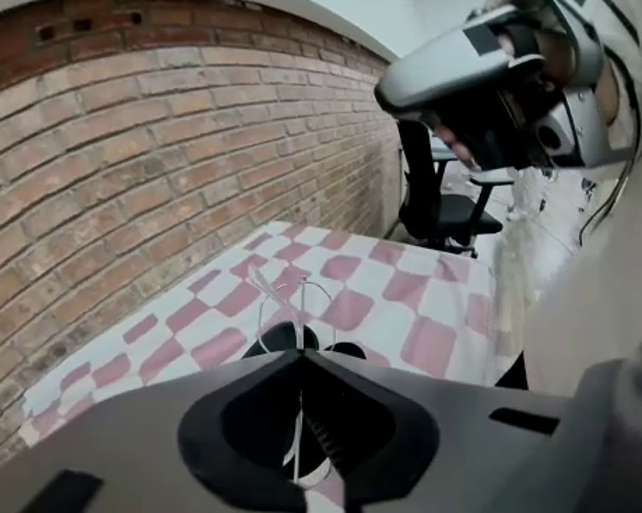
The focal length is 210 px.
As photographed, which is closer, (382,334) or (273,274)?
(382,334)

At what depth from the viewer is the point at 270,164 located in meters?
0.615

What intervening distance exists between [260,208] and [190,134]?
29.5 centimetres

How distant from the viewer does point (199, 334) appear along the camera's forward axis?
0.321 meters

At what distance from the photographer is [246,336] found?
315mm

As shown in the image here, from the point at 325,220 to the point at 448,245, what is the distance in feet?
2.775

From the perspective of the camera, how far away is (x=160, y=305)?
1.279 feet

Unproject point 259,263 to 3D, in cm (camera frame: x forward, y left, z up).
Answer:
(47.3, 14.2, -1.7)

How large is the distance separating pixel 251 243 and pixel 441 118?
521 millimetres

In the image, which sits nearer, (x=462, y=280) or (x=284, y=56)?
(x=462, y=280)

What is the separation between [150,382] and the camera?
0.789 ft

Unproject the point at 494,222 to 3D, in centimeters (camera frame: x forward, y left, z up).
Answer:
(94.1, -90.2, 16.3)

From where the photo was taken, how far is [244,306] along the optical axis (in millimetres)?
369

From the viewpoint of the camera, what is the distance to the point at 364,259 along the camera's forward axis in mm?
438

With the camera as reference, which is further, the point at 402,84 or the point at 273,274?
the point at 273,274

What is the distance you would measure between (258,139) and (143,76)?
34.3 cm

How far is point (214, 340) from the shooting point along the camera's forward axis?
0.310 meters
